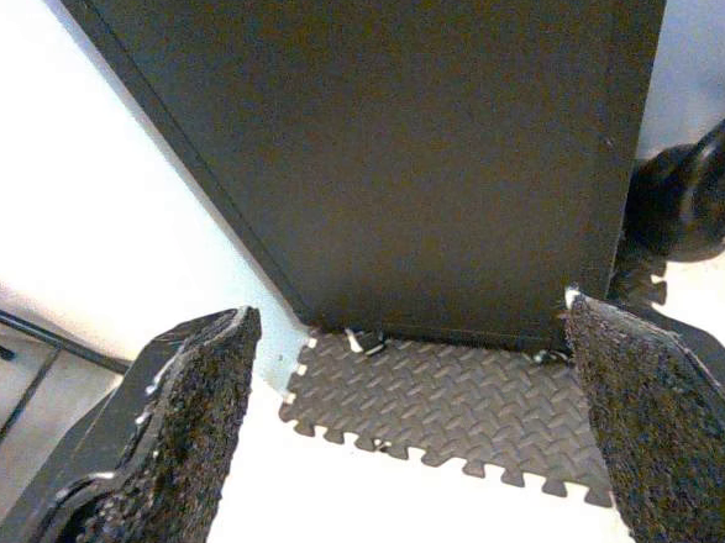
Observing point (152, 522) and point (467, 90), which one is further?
point (467, 90)

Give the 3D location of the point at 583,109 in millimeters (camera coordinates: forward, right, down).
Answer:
(393, 175, -129)

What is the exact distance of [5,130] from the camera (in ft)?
1.451

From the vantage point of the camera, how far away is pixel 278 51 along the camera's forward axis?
0.434 meters

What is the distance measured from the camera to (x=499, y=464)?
69.6cm

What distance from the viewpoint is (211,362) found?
0.082m

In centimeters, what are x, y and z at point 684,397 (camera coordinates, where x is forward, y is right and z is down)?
(6.8, 4.4, 1.7)

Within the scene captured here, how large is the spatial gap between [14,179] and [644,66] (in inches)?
22.37

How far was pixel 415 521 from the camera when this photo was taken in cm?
69.9

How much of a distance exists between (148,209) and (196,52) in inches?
8.23

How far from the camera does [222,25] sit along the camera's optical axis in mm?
431

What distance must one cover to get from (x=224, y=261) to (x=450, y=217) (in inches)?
13.46

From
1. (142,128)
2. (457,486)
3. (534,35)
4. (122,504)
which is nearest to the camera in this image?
(122,504)

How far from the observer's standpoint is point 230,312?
104 millimetres

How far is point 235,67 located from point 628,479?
47.1cm

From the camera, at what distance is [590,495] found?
0.642m

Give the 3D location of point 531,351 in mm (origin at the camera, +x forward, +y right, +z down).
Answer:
(748, 252, 119)

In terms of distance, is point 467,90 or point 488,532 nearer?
point 467,90

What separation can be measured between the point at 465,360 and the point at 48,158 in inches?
24.14

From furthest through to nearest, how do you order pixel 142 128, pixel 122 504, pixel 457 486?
pixel 457 486 → pixel 142 128 → pixel 122 504

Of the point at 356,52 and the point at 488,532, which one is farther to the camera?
the point at 488,532

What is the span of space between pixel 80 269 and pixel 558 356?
668 millimetres

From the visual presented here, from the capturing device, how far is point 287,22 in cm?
40.8
